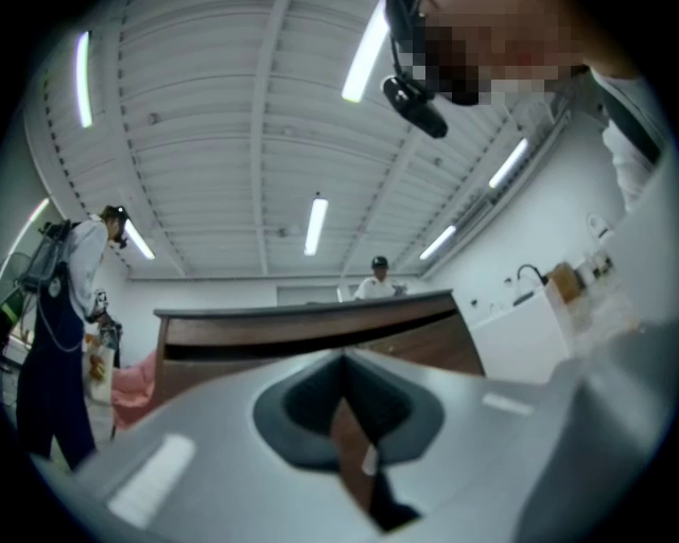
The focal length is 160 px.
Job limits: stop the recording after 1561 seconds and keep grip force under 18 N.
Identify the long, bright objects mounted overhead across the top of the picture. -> They are tube-style ceiling lights.
Distance of the point at (x=319, y=330) from camera < 0.59ft? Write 1 for yes and 0 for no. -> 0
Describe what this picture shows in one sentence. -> A fisheye view from a gripper shows a bright white room with a dark wooden piece of furniture in the middle and several people around it, some wearing head-mounted gear.
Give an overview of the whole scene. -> The gripper's pale body and dark jaws fill the foreground, facing a brown wooden piece of furniture in a white-walled room with a ribbed ceiling. A person in dark overalls with a backpack stands on the left, another in a dark cap is behind the furniture, and a third with a blurred face leans in at the upper right. A white counter runs along the right side, and pink material hangs at the left of the furniture.
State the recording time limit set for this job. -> 1561 seconds
